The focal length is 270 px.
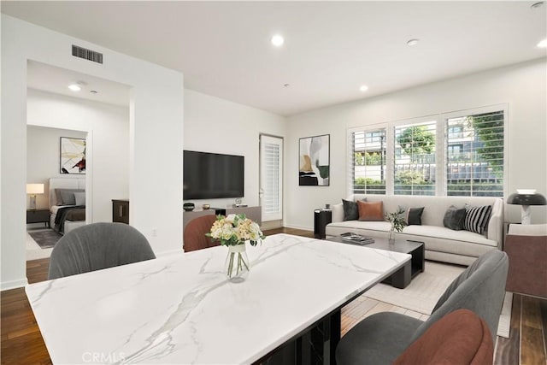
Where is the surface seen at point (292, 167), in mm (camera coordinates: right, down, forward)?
(472, -357, 6734)

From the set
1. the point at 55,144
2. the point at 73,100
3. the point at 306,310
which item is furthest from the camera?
the point at 55,144

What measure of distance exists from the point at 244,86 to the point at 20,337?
4223 mm

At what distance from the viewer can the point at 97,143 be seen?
15.6ft

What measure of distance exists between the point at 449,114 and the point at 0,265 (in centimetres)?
624

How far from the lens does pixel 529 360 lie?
1676 millimetres

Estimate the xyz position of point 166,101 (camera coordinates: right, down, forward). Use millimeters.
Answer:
(-1591, -1204, 4066)

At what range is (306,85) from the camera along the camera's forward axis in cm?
481

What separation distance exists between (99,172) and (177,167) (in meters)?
1.67

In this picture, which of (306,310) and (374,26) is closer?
(306,310)

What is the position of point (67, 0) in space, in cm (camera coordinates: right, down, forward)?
(-194, -171, 258)

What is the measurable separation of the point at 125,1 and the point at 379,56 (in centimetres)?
304

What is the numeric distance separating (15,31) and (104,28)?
83 cm

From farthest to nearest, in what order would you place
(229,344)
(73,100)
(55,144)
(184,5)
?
(55,144) → (73,100) → (184,5) → (229,344)

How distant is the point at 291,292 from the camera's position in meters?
0.94

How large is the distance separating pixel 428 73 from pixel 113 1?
4244 mm

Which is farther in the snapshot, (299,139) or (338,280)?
(299,139)

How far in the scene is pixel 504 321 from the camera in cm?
215

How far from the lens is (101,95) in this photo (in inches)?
167

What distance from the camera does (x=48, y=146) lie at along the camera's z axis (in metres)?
5.24

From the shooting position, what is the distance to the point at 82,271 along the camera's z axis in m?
1.30

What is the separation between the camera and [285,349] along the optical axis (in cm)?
110

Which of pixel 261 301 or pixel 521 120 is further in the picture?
pixel 521 120
